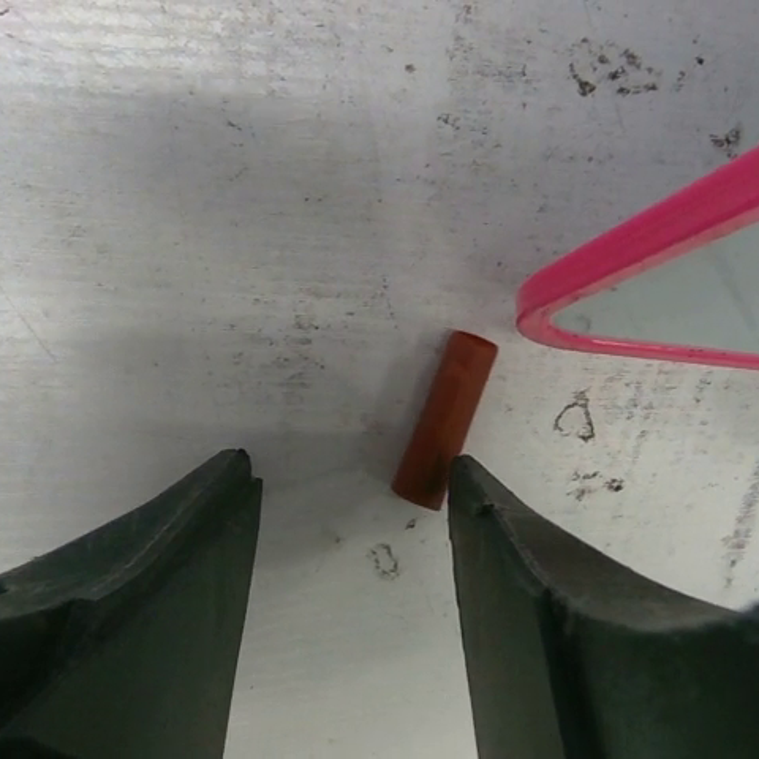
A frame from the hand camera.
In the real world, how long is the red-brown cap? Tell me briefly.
Best guess, 1.7 inches.

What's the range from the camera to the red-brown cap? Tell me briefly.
Around 6.2 inches.

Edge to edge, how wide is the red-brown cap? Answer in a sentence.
My estimate is 0.5 inches.

